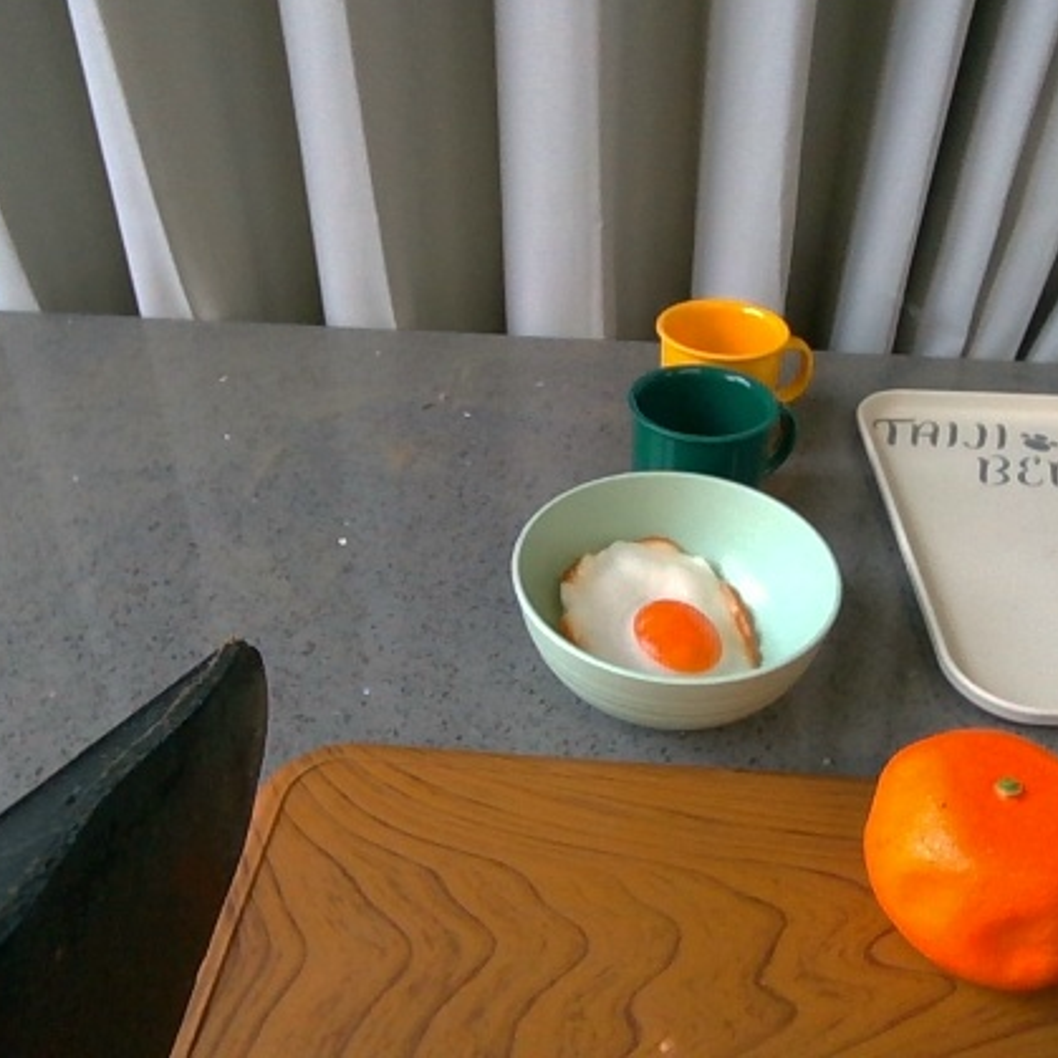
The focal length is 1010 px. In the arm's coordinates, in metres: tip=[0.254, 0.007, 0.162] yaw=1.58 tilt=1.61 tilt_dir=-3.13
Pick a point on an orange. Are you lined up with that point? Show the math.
Orange: at (991, 859)
Going straight down, the gripper lands: below the picture
Error right in the picture: about 0.111 m
Error up in the picture: about 0.115 m
Picture right, in the arm's axes = (cos(yaw), sin(yaw)) = (cos(1.58), sin(1.58)) = (-0.009, 1.000)
Picture up, in the arm's axes = (-sin(yaw), cos(yaw)) = (-1.000, -0.009)
Move = error right * picture right + error up * picture up = 0.111 * (-0.009, 1.000) + 0.115 * (-1.000, -0.009) = (-0.116, 0.110) m
Goal = tip + move = (0.254, 0.007) + (-0.116, 0.110) = (0.138, 0.117) m
Length of the move = sqrt((-0.116)^2 + 0.110^2) = 0.160 m
Lined up (within 0.02 m)? 0.160 >= 0.02, so no
